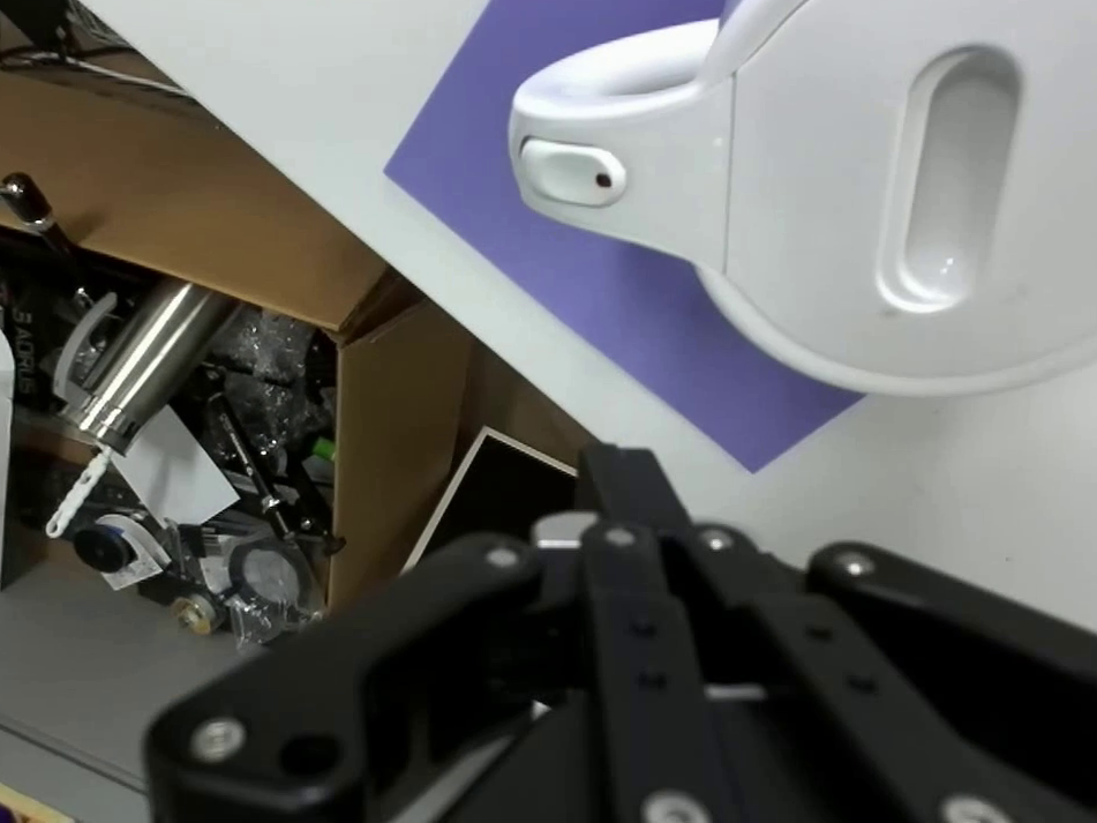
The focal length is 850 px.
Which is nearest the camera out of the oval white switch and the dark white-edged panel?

the oval white switch

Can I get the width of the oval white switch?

0.6 inches

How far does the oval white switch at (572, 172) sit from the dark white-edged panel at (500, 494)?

41.1 inches

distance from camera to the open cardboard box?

42.9 inches

